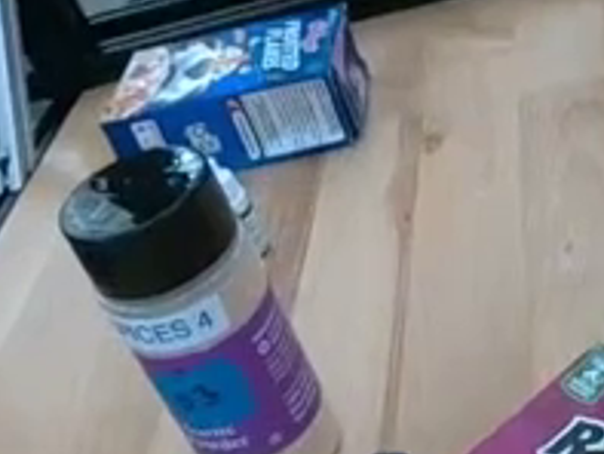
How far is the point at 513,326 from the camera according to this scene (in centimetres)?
34.4

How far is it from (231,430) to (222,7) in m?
0.395

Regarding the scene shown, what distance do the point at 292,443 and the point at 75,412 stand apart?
0.122 metres

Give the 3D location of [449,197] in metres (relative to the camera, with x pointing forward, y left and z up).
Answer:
(0.424, -0.064, 0.012)

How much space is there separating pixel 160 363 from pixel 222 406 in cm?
2.3

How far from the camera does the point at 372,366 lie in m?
0.354

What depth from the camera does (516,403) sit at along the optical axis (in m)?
0.316

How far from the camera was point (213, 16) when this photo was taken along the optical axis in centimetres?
63.1

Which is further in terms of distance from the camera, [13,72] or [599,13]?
[13,72]

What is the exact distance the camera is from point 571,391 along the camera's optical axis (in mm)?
253

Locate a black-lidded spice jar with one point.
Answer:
[200, 317]

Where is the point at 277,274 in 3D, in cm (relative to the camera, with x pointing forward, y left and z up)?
(42.1, 0.9, -2.1)

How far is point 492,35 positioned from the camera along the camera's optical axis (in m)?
0.529

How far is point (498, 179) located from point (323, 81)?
0.327ft

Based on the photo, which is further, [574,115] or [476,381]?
[574,115]

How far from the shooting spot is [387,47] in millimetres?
562

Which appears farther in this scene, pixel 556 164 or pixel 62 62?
pixel 62 62

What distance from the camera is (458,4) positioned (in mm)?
575
